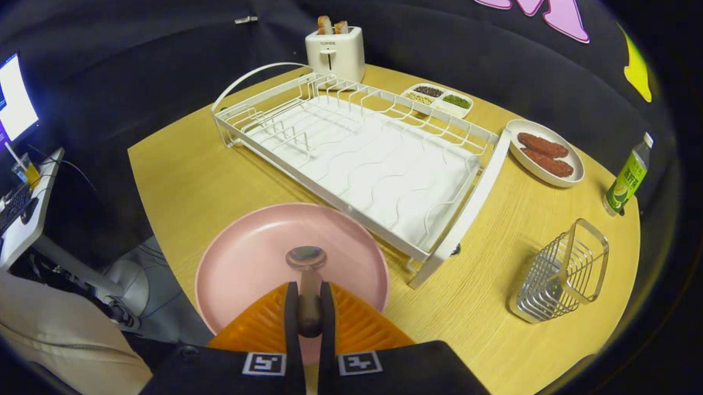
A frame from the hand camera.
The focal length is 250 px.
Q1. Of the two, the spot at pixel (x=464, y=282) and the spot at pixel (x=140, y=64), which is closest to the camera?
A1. The spot at pixel (x=464, y=282)

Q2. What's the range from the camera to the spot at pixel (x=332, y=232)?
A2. Around 28.5 cm

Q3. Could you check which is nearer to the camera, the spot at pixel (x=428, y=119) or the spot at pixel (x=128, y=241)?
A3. The spot at pixel (x=428, y=119)

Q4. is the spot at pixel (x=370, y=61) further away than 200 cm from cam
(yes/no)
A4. No

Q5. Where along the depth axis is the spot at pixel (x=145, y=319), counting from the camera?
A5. Around 76.4 cm

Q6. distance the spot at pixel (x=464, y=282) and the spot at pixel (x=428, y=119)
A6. Around 33.7 cm

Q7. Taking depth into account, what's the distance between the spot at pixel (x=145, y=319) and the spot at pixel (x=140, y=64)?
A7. Around 128.9 cm

